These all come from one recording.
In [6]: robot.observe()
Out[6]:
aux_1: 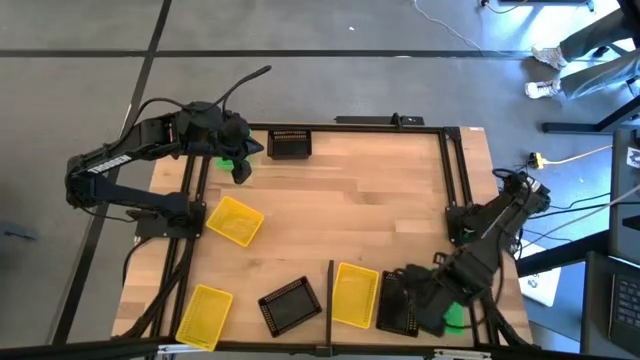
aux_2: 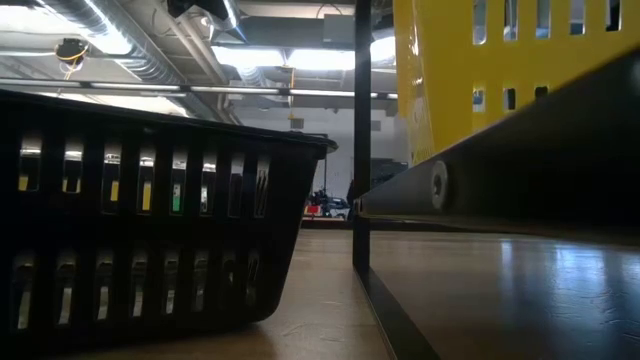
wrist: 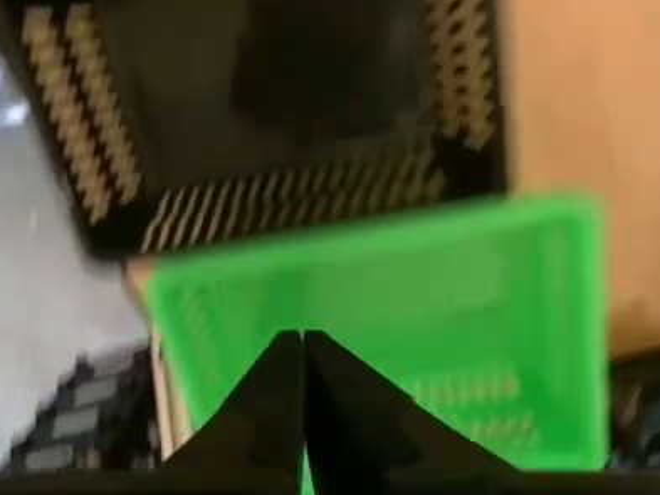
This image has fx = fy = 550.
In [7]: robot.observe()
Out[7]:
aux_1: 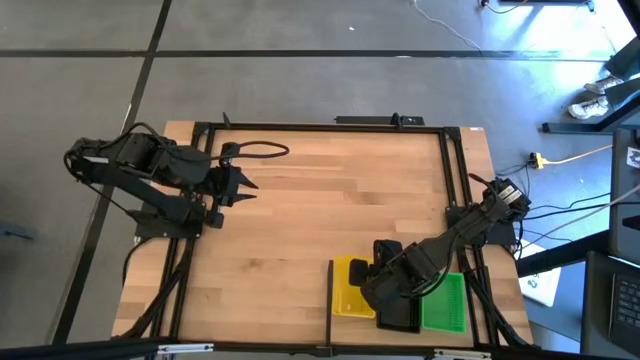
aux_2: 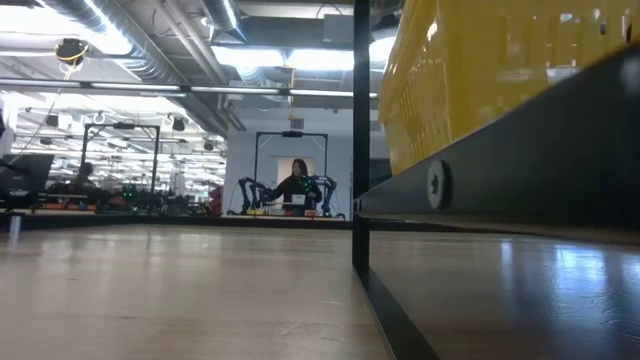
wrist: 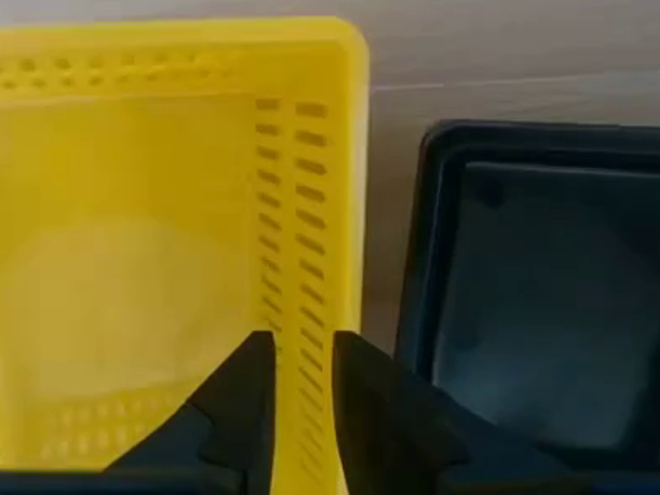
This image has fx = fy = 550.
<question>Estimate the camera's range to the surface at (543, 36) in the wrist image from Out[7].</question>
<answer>Around 22 centimeters.</answer>
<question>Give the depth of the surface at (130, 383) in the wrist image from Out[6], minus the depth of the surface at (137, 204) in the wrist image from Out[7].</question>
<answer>25 centimeters.</answer>
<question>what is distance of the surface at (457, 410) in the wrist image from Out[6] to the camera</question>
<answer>Around 26 centimeters.</answer>
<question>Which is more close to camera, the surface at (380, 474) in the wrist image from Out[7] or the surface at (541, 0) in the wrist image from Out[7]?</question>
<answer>The surface at (380, 474) in the wrist image from Out[7].</answer>
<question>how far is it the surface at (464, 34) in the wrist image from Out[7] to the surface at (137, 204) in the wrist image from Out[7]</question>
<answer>Around 14 centimeters.</answer>
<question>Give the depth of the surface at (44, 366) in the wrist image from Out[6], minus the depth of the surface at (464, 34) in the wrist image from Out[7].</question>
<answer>109 centimeters.</answer>
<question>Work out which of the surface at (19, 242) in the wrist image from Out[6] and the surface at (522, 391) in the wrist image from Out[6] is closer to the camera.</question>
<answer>The surface at (522, 391) in the wrist image from Out[6].</answer>
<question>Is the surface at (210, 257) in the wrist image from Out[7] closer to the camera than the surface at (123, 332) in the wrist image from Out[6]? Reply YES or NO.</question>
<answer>YES.</answer>
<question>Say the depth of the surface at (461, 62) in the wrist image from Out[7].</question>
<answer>Around 22 centimeters.</answer>
